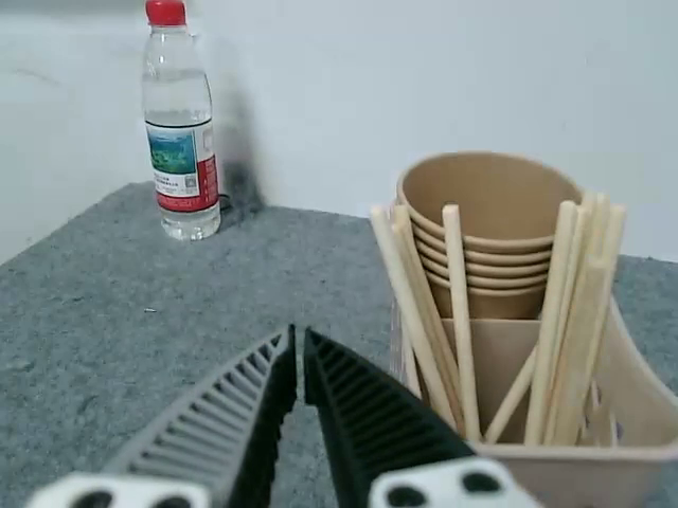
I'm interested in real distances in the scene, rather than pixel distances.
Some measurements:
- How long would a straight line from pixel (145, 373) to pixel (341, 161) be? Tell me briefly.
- Somewhere around 10.9 in.
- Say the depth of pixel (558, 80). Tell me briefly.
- Roughly 15.7 in from the viewpoint.
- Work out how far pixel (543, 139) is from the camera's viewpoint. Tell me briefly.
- 16.9 in.
